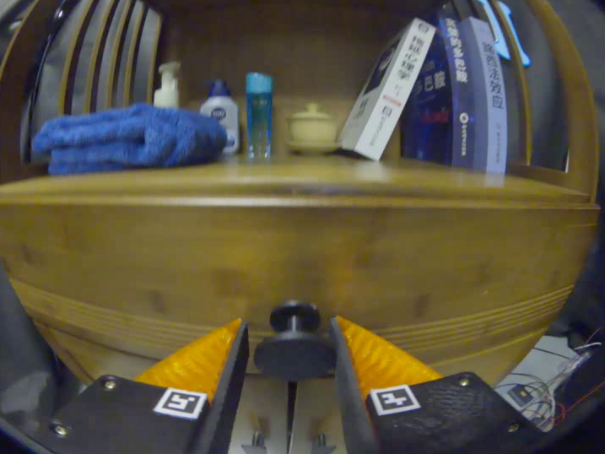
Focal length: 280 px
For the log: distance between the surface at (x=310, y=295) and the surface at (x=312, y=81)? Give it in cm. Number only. 44.5
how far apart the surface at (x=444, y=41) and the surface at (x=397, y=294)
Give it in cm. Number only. 36.7
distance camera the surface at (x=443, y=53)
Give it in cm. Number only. 26.2
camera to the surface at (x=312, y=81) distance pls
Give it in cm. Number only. 43.3
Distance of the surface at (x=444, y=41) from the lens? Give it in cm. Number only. 25.0
